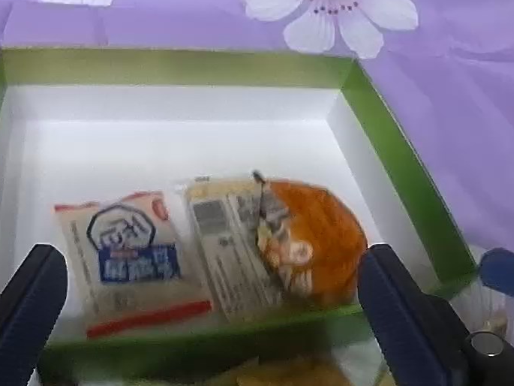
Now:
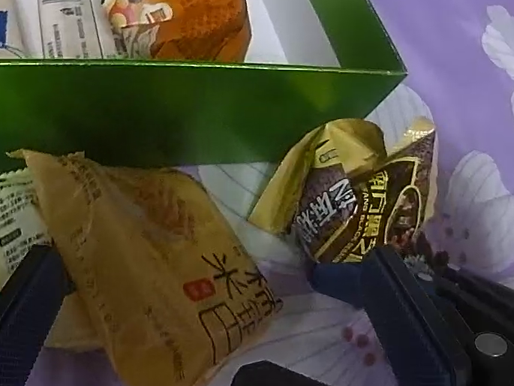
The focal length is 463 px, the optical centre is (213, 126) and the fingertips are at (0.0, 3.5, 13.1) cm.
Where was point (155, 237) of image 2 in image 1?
out of view
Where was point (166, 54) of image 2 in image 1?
[327, 303]
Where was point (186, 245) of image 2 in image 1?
out of view
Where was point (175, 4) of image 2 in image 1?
[314, 244]
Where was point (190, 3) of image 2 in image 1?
[327, 244]
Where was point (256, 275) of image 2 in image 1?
out of view
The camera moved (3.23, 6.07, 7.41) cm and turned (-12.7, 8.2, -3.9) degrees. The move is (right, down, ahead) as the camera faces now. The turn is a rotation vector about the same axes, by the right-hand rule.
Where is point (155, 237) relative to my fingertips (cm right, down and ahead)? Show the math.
Match in image 1: out of view, so can't triangulate
Estimated depth ≈ 12.8 cm
Right of the camera ≈ -1.7 cm
Down from the camera ≈ 3.2 cm
From the fingertips = (right, down, depth) − fingertips = (-1.7, 3.2, 12.8) − (0.0, 3.5, 13.1) = (-1.7, -0.3, -0.3) cm
Would the fingertips close on that exact spot? yes
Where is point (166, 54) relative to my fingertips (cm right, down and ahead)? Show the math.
Match in image 1: (327, 303)
Lens distortion: too large to triangulate
Estimated depth ≈ 16.4 cm
Right of the camera = (x − centre x) × depth / focal length = (166 − 213) × 16.4 / 463 = -1.7 cm
Down from the camera = (y − centre y) × depth / focal length = (54 − 126) × 16.4 / 463 = -2.6 cm
From the fingertips = (right, down, depth) − fingertips = (-1.7, -2.6, 16.4) − (0.0, 3.5, 13.1) = (-1.7, -6.1, 3.3) cm
Would the fingertips close on that exact spot? no
